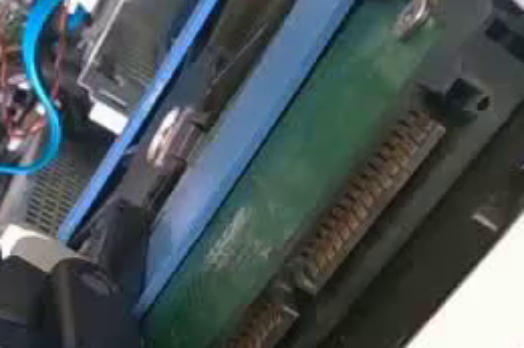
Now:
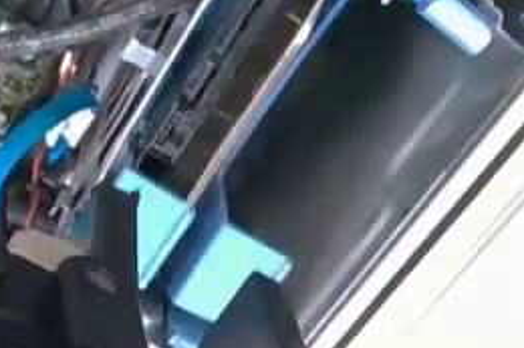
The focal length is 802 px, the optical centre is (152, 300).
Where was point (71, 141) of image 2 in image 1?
[88, 8]
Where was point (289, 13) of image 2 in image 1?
out of view
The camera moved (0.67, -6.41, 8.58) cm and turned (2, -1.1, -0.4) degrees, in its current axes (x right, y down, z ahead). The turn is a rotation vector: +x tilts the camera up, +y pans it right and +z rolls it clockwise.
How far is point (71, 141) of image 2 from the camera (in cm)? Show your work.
Same point in image 1: (88, 8)
Lens distortion: small
With the camera's turn undone = (88, 8) rotated by (-2, 1.1, 0.4) degrees = (106, 39)
Disparity in y = 39 - 141 = -102 px
Pixels from centre = 39 - 300 = -261 px
Depth = (focal length * move down - pixels from centre * move ahead) / disparity = (802 * (-6.41) - (-261) * 8.58) / (-102) = (-5140.82 - (-2239.38)) / (-102) = -2901.44 / (-102) = 28.4 cm
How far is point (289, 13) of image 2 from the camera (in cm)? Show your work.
Same point in image 1: out of view, so can't triangulate
Depth by eye ≈ 18.1 cm
